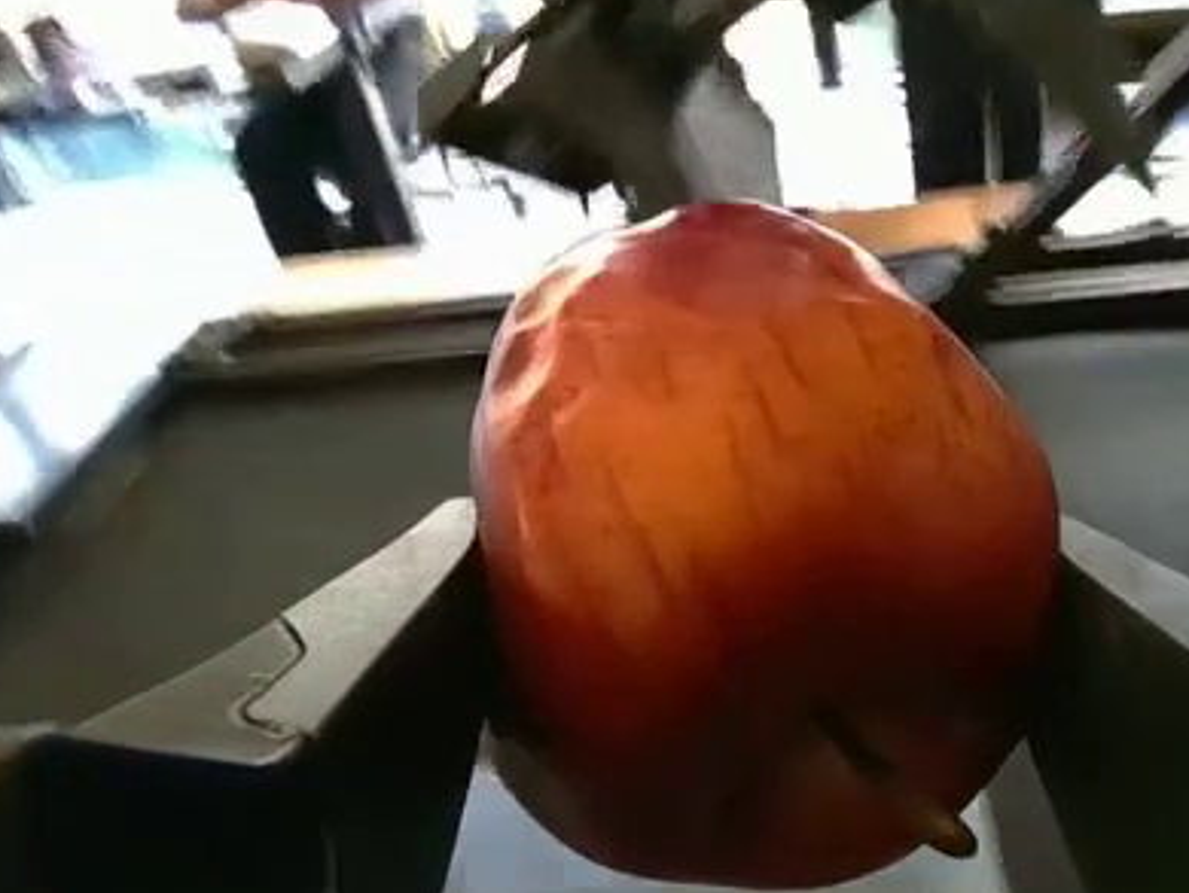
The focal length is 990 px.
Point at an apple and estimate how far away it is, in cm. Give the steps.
Pixel: (766, 483)
Opposite edges: (483, 547), (1056, 547)
Span in the image = 1056 - 483 = 573 px
Physical span ≈ 5.0 cm
Distance = focal length · physical span / span in the image = 990 · 5.0 / 573 = 8.6 cm
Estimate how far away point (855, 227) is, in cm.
66.5
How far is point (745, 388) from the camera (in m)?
0.084
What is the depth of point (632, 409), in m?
0.085
